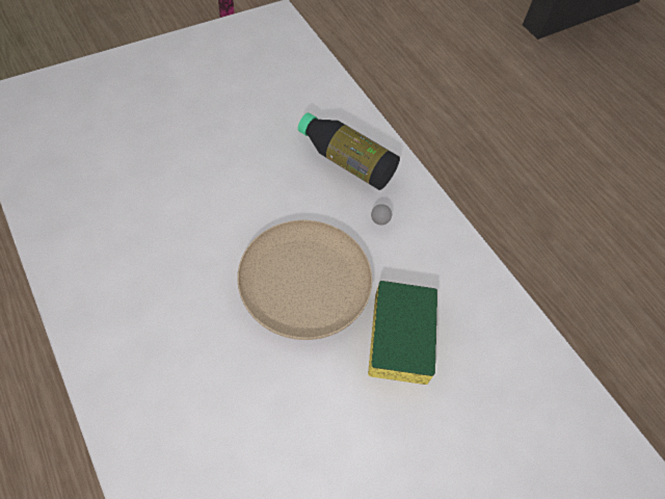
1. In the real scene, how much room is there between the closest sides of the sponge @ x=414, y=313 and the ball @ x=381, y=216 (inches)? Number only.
4
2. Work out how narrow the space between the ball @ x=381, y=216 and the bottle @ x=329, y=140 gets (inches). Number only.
1
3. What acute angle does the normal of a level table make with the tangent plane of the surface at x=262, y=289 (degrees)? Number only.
90
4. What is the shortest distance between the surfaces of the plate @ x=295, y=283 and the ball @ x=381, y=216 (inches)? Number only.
2
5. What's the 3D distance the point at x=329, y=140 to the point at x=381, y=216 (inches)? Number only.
5
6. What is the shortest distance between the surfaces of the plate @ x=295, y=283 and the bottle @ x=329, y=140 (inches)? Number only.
3
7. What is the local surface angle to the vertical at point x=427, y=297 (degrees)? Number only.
90
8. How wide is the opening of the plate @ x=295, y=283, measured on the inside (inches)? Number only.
6
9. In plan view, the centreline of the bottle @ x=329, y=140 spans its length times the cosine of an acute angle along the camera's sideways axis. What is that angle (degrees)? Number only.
36
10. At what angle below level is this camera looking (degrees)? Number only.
58
